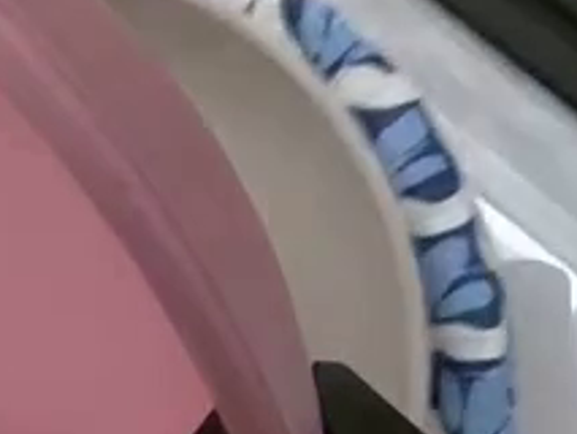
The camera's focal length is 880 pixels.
How far away does the surface at <399, 161> sit from the point where this was shot in mm? Number only.
Answer: 184
The surface at <524, 242> or the surface at <150, 158>: which one is nearer the camera?
Answer: surface at <150, 158>
Which one's nearer, the surface at <104, 261> or the surface at <190, 291>?
Answer: surface at <190, 291>
